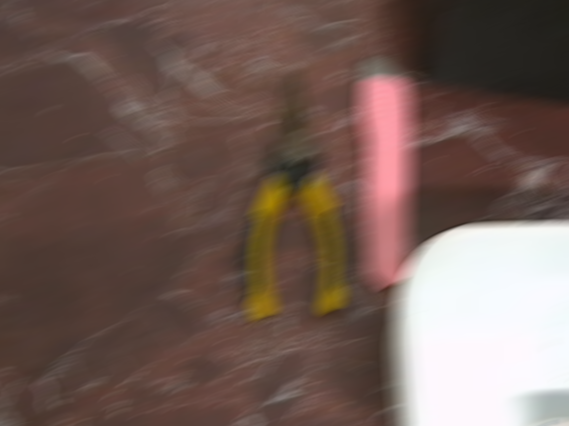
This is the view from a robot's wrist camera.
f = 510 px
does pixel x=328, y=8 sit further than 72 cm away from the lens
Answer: no
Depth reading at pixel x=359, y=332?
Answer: about 30.0 cm
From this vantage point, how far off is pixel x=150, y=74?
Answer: about 36.6 cm
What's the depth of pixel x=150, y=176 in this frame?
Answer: about 33.6 cm
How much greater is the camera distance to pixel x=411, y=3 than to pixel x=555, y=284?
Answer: about 10.4 cm
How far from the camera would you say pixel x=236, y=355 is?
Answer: about 29.4 cm
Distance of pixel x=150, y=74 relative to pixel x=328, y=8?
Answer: about 14.2 cm
